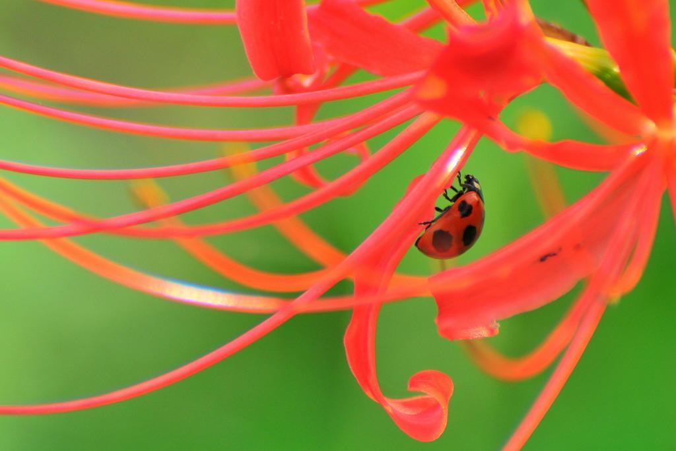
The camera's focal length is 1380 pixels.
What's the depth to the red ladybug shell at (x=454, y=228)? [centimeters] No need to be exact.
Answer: 12cm
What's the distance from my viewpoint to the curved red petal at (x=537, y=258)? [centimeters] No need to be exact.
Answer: 9cm
